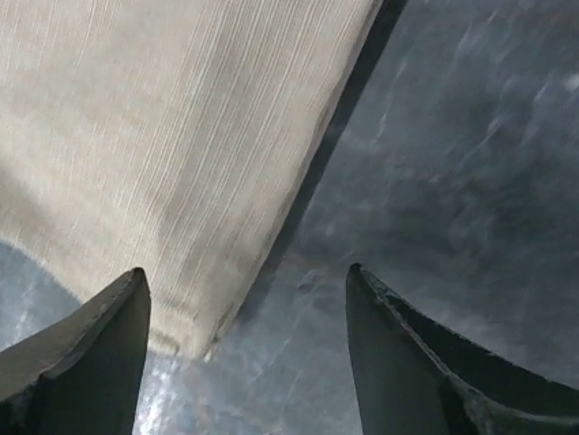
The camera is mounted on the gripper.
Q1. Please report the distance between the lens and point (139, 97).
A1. about 16.2 centimetres

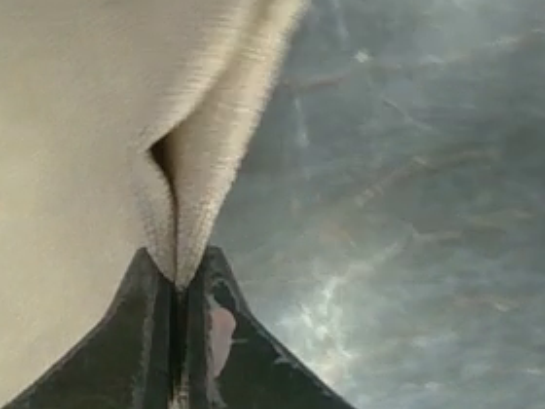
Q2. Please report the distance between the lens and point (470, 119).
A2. about 32.0 centimetres

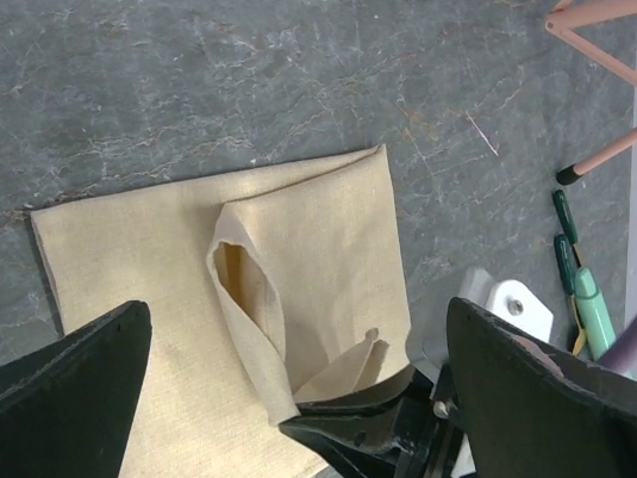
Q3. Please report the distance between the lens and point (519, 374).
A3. about 9.8 centimetres

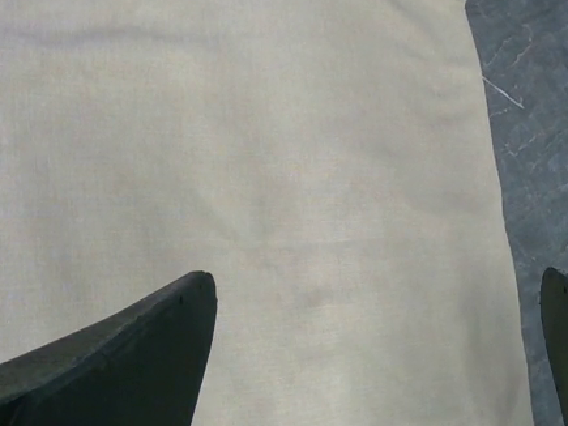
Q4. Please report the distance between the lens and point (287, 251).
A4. about 42.0 centimetres

